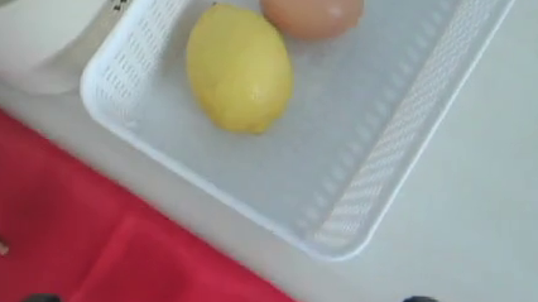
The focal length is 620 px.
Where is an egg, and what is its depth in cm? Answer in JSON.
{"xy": [312, 0], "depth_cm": 33.5}
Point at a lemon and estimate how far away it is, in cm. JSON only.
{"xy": [239, 66], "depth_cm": 31.4}
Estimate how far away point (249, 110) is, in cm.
32.1
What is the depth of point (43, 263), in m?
0.348
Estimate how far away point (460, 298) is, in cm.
35.3
